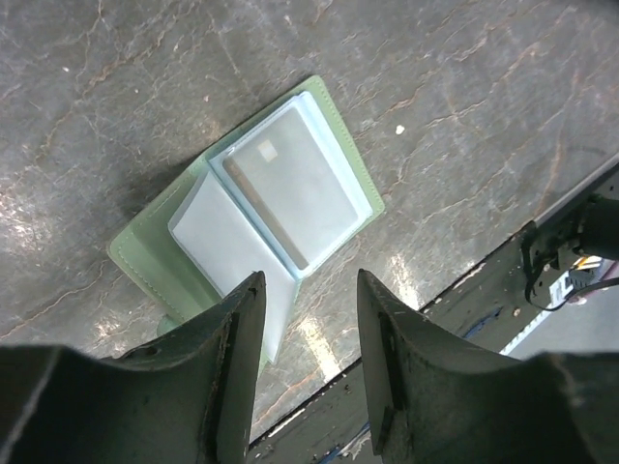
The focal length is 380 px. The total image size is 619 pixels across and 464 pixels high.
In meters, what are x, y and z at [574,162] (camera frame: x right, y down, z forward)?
(0.272, -0.074, 0.393)

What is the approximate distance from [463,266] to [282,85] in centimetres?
22.6

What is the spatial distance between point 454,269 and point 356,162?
15.0 cm

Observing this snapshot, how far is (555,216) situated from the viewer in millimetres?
392

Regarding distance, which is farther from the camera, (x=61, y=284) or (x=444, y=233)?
(x=444, y=233)

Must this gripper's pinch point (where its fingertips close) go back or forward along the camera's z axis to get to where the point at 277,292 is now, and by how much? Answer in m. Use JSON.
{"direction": "forward", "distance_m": 0.070}

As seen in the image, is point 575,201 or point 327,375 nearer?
point 327,375

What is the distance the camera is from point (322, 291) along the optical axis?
0.27 m

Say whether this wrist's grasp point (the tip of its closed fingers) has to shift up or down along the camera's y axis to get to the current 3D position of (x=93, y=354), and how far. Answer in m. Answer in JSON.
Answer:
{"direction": "down", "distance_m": 0.046}

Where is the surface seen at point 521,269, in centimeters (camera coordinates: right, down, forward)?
(21.1, 3.7, 38.5)

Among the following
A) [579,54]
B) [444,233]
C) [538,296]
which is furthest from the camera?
[538,296]

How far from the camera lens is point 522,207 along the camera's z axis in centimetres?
36.5

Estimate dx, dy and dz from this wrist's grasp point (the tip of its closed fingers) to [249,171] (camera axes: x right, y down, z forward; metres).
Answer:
(-0.035, -0.054, 0.061)

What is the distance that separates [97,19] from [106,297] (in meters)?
0.13

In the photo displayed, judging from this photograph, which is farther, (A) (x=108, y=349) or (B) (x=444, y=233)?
(B) (x=444, y=233)

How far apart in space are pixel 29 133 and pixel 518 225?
38.6cm

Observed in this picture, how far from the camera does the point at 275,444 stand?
279mm

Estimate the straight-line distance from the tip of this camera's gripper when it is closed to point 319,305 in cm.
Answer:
12.5

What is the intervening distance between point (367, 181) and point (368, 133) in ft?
0.10

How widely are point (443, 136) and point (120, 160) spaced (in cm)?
22.5

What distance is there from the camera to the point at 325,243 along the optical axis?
246 mm

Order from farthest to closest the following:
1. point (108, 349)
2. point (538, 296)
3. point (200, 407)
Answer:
point (538, 296), point (108, 349), point (200, 407)

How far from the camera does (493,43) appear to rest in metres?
0.30

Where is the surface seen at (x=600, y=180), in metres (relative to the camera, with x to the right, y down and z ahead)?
(0.318, -0.059, 0.419)

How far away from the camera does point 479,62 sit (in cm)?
29.3

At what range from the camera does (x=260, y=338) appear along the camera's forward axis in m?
0.12

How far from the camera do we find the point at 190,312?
216 millimetres
